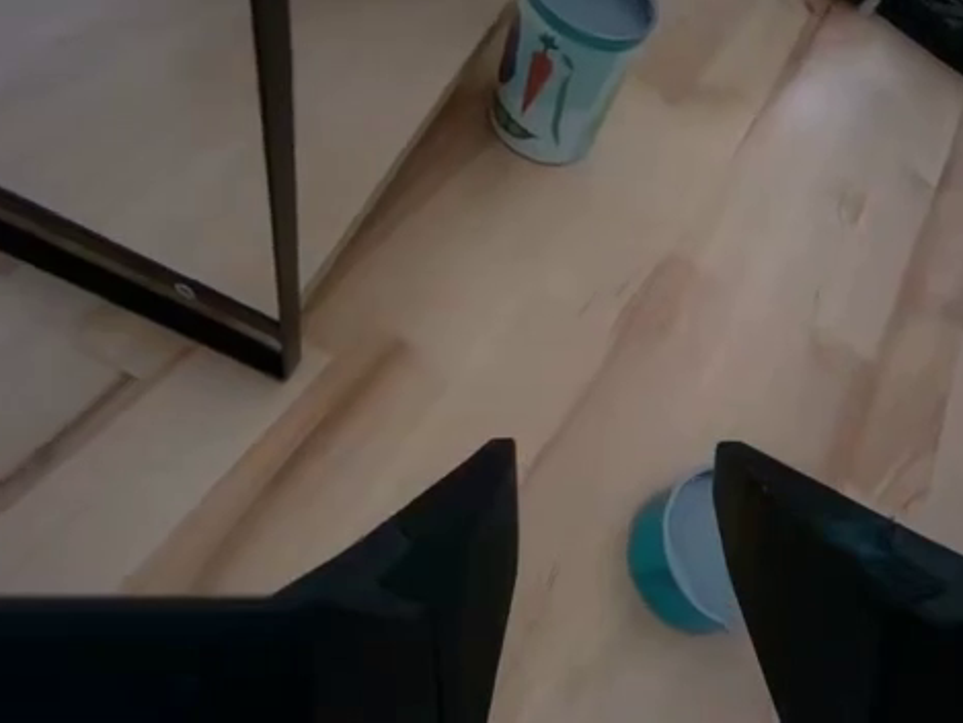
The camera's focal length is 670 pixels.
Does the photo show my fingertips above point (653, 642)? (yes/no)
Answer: Yes
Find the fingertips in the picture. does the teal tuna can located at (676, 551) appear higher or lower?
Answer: Lower
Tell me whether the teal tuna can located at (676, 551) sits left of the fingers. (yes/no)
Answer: No
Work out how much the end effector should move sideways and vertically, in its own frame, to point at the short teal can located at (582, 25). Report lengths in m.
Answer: Left: 0.003 meters / up: 0.096 meters
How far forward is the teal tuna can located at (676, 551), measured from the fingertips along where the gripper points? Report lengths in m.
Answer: Around 0.125 meters
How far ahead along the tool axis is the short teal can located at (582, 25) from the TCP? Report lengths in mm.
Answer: Around 241 millimeters
